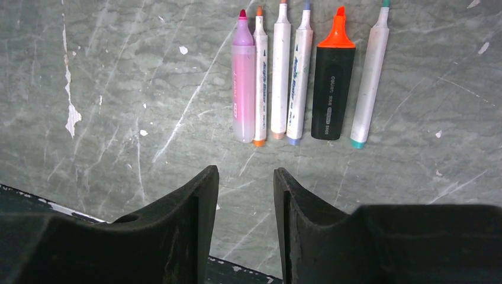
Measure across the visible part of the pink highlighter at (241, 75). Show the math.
True size: about 1.7 cm
Edge pixels: (232, 76), (254, 75)
Apparent size = sqrt((254 - 232)^2 + (76 - 75)^2) = 22 px
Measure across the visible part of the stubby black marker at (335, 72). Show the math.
True size: about 2.6 cm
Edge pixels: (315, 71), (350, 74)
Apparent size = sqrt((350 - 315)^2 + (74 - 71)^2) = 35 px
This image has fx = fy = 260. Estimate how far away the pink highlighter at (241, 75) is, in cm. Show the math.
Distance from the camera = focal length * true size / apparent size = 260 * 1.7 / 22 = 20.1 cm
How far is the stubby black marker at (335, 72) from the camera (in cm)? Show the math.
Distance from the camera = focal length * true size / apparent size = 260 * 2.6 / 35 = 19.3 cm
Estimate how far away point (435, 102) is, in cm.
19.8
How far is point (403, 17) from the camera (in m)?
0.181
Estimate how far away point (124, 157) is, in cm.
27.5
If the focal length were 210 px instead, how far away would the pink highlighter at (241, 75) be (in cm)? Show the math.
Distance from the camera = focal length * true size / apparent size = 210 * 1.7 / 22 = 16.2 cm
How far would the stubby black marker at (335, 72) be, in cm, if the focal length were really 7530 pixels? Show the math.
Distance from the camera = focal length * true size / apparent size = 7530 * 2.6 / 35 = 559.4 cm
